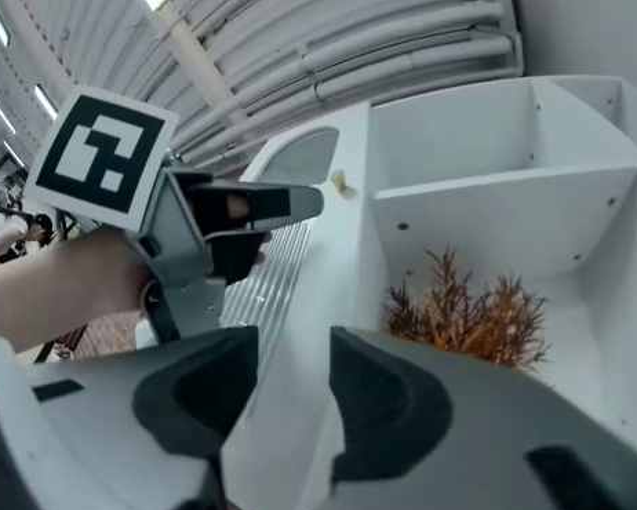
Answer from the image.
viewer distance to the surface at column 327, row 120 (metres): 0.432
distance from camera to the surface at column 273, row 83 (metres): 0.855
the surface at column 157, row 320 observed depth (metres): 0.104
the surface at column 235, row 120 depth value (metres): 1.250
depth of the surface at column 417, row 43 (metres): 0.726
3D distance between the surface at column 235, row 120 and the surface at column 328, row 223 (metres): 1.517
straight-line distance the surface at column 246, row 167 to the surface at column 417, row 43 (metres): 1.363
viewer distance to the surface at column 246, row 167 (metres): 1.393
